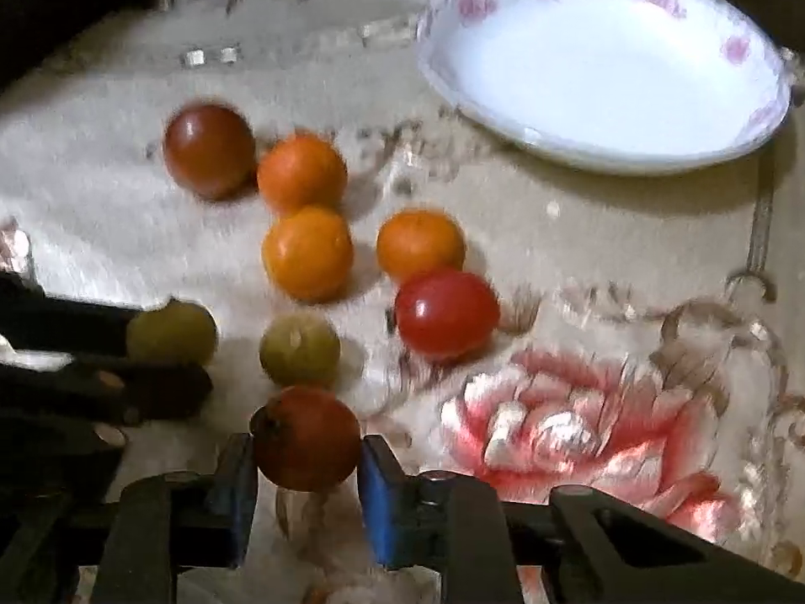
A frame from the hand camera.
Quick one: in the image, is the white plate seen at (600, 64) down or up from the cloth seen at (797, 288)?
up
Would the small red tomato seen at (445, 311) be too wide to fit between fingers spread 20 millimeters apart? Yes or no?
yes
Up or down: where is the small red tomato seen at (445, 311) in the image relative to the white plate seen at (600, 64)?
down
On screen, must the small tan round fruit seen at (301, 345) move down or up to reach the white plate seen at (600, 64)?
up
